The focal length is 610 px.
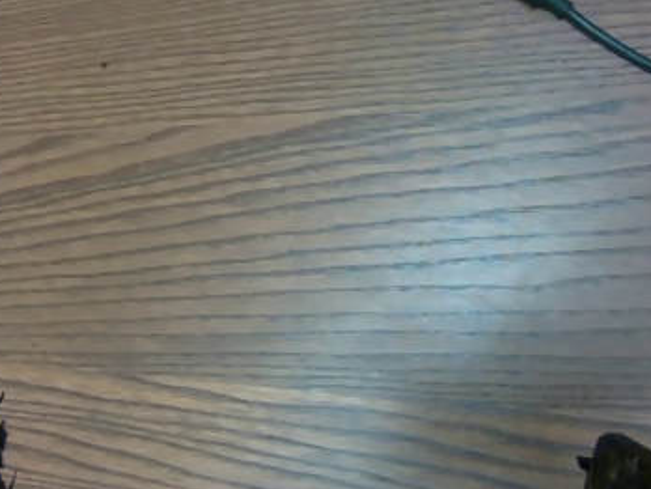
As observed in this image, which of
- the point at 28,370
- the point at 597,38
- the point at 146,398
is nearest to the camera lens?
the point at 597,38

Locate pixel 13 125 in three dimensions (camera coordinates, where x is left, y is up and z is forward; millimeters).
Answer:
(171, 65, 322)

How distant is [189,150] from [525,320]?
16.9 cm

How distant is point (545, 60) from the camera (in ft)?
0.816

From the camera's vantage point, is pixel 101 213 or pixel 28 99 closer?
pixel 101 213

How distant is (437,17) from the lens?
0.263 metres

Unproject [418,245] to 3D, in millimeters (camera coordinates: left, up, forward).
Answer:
(-38, 0, 254)

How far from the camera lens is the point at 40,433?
11.60 inches

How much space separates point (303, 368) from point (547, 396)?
9.8 cm

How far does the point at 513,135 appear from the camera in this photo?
249 millimetres

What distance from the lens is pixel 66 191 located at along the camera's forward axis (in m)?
0.307

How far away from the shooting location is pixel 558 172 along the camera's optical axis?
24.3 cm

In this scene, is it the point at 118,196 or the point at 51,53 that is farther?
the point at 51,53

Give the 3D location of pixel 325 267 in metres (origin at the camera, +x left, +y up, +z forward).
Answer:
(0.000, -0.010, 0.264)

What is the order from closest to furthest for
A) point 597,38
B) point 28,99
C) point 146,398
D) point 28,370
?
point 597,38 < point 146,398 < point 28,370 < point 28,99

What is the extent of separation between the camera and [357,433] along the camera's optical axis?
0.252 metres

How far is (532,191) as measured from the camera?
0.802ft

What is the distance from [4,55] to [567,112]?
11.60 inches

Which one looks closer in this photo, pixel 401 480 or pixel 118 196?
pixel 401 480

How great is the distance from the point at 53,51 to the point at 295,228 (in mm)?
174

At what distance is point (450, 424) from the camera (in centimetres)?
24.3

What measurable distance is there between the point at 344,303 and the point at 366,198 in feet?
0.151

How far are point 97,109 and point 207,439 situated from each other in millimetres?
175
